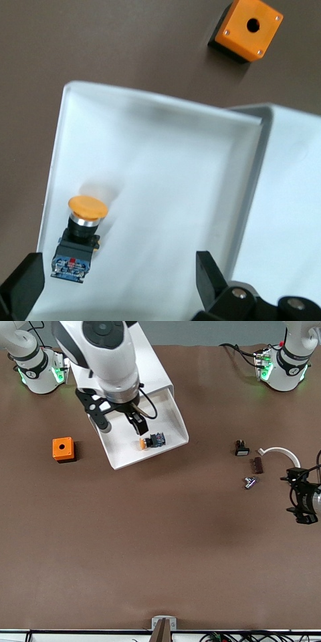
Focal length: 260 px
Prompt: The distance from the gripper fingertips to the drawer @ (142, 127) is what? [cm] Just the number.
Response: 14.4

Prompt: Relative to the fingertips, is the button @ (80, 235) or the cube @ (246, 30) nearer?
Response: button

